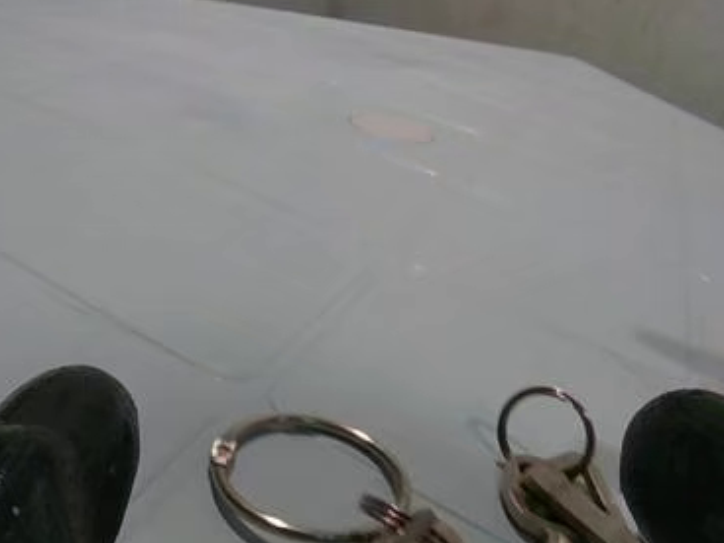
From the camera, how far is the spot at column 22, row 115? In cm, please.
35.6 centimetres
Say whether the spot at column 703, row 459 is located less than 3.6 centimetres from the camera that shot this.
no
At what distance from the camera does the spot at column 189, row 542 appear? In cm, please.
14.7 centimetres
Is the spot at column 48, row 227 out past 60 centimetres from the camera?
no
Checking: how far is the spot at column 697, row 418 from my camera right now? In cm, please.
9.1 centimetres
